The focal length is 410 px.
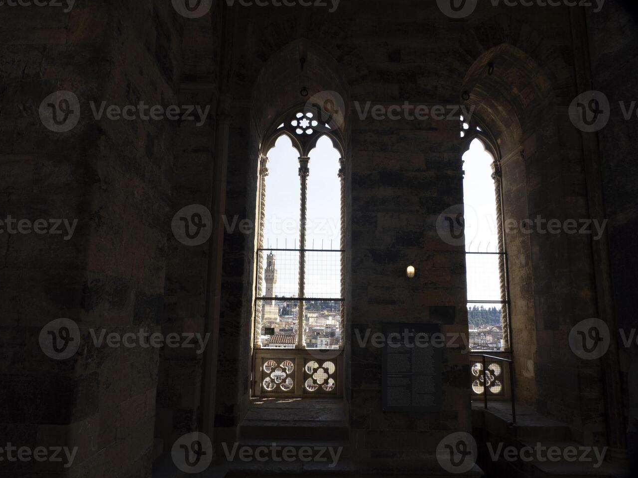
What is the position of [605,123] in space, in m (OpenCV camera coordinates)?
(1.03, -0.41, 1.46)

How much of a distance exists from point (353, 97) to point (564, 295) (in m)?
3.58

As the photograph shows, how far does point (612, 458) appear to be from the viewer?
172 inches

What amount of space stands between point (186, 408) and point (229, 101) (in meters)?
3.51

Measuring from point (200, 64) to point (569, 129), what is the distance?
4653mm

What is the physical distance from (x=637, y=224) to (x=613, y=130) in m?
0.36

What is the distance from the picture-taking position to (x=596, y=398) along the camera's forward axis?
15.2ft

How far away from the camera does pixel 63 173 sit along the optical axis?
75.6 inches

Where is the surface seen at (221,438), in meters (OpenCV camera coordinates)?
(-1.08, 2.20, 4.47)

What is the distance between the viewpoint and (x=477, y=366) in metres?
6.49

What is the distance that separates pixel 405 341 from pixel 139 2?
12.8ft

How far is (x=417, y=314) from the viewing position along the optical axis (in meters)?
4.67

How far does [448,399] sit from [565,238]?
243 cm

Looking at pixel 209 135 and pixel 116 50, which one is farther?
pixel 209 135

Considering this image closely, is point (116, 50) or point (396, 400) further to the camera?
point (396, 400)

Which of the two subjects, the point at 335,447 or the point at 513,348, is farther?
the point at 513,348

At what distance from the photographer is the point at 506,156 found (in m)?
6.78

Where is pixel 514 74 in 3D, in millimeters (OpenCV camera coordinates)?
(2764, -2320, 5751)

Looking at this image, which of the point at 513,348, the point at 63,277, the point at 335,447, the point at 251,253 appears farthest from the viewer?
the point at 513,348

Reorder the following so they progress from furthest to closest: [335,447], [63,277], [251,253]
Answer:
[251,253] > [335,447] > [63,277]

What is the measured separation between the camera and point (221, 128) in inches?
189

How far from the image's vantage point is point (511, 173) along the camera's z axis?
666cm

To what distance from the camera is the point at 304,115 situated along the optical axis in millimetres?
7189
